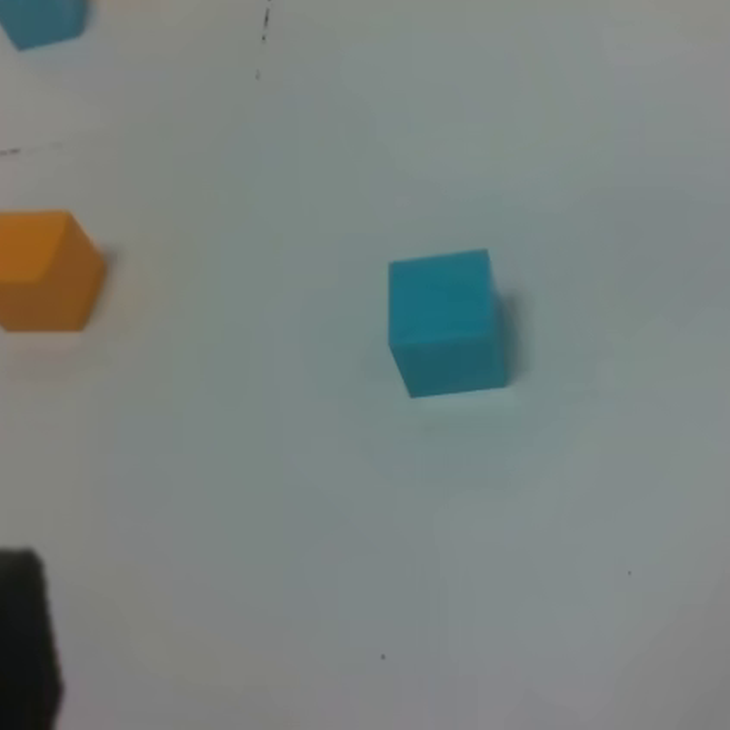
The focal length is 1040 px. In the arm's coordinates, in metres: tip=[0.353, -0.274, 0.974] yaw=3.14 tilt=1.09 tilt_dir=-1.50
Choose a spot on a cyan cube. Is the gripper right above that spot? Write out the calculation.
Cyan cube: at (444, 325)
Spot straight below the gripper: below the image
Error right in the image ≈ -0.008 m
Error up in the image ≈ 0.192 m
Image right, in the arm's axes = (cos(yaw), sin(yaw)) = (cos(3.14), sin(3.14)) = (-1.000, 0.002)
Image up, in the arm's axes = (-sin(yaw), cos(yaw)) = (-0.002, -1.000)
Move = error right × image right + error up × image up = -0.008 × (-1.000, 0.002) + 0.192 × (-0.002, -1.000) = (0.008, -0.192) m
Target = tip + move = (0.353, -0.274) + (0.008, -0.192) = (0.361, -0.466) m
Length of the move = √(0.008² + (-0.192)²) = 0.192 m
Lined up (within 0.02 m)? 0.192 ≥ 0.02, so no
